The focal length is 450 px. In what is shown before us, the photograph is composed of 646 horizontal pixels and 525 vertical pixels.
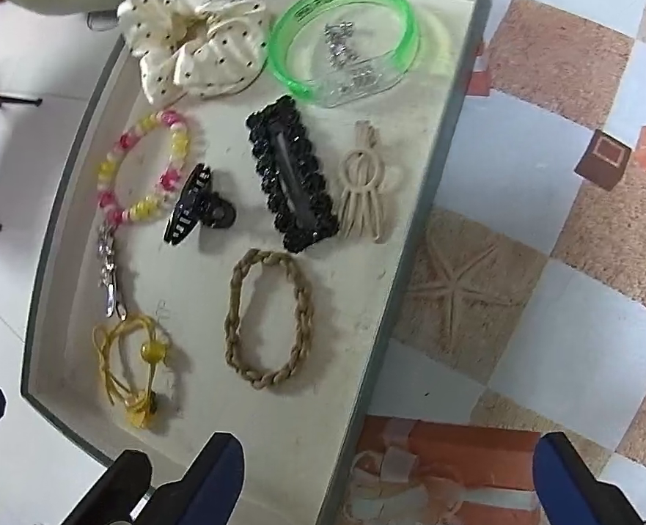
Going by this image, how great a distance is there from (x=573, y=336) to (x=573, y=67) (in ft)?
0.423

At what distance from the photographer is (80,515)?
11.1cm

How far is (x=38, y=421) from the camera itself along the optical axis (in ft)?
3.663

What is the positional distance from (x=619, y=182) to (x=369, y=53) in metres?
0.136

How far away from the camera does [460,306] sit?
0.186 metres

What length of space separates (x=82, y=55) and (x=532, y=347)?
1.574 metres

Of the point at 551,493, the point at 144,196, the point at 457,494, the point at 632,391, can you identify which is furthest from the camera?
the point at 144,196

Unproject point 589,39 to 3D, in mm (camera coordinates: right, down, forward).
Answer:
(126, -118, 177)

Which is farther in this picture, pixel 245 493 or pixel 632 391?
pixel 245 493

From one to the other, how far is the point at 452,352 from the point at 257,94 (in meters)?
0.166

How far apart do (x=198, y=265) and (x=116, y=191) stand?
0.087m

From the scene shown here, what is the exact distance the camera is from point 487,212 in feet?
0.613

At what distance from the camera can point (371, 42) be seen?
0.214m

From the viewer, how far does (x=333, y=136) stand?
0.698ft

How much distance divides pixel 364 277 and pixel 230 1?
17.2cm

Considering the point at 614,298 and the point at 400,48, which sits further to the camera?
the point at 400,48

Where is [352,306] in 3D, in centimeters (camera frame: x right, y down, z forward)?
(1.3, 2.0, 19.9)

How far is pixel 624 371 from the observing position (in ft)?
0.509

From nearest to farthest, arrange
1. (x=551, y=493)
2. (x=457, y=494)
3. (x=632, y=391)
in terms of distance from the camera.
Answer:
(x=551, y=493) < (x=632, y=391) < (x=457, y=494)

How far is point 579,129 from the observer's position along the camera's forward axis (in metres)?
0.175

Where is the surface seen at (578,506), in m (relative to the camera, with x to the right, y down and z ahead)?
(0.051, 0.049, 0.071)

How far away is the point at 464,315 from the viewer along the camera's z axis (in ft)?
0.606

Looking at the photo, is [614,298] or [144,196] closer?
[614,298]
